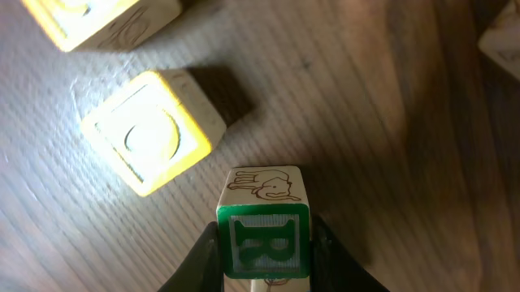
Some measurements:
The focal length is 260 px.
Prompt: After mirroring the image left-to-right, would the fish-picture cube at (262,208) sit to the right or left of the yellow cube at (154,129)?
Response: left

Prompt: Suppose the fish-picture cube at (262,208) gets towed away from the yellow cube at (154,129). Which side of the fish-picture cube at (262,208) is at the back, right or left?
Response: left

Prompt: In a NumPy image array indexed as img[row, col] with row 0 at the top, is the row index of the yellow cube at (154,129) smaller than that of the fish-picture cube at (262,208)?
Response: yes

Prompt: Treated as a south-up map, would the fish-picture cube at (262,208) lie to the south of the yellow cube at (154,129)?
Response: no

